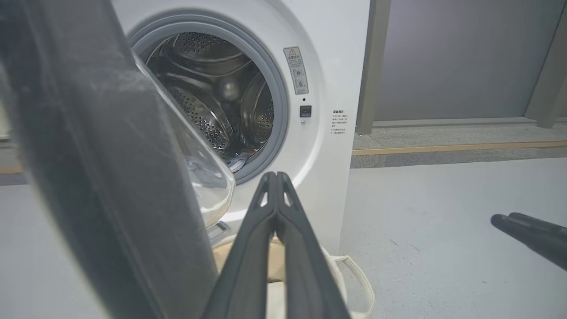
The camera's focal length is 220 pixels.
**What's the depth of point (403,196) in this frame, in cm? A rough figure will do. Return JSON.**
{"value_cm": 95}

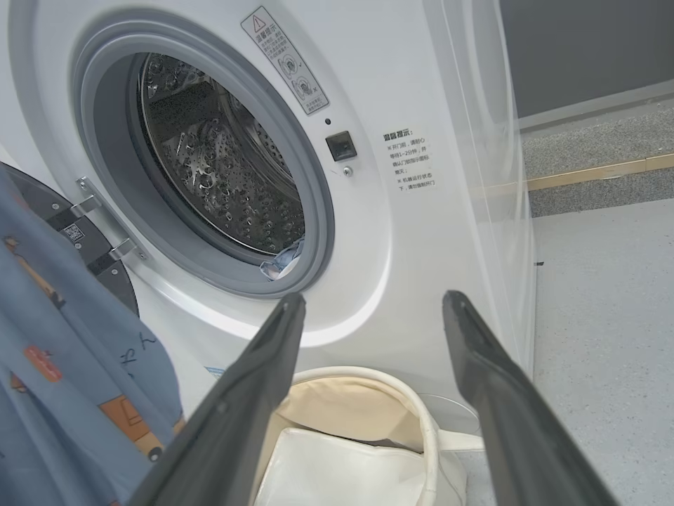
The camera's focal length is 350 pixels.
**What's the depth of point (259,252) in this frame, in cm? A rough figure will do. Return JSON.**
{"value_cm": 54}

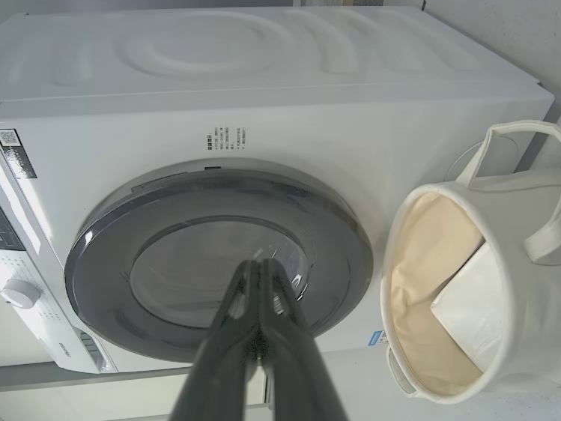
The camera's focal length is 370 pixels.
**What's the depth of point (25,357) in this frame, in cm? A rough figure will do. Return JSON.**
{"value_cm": 208}

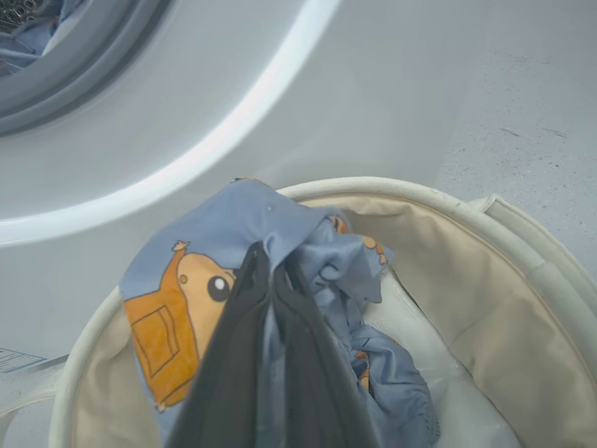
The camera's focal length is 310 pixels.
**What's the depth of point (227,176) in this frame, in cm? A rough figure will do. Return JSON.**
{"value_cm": 22}

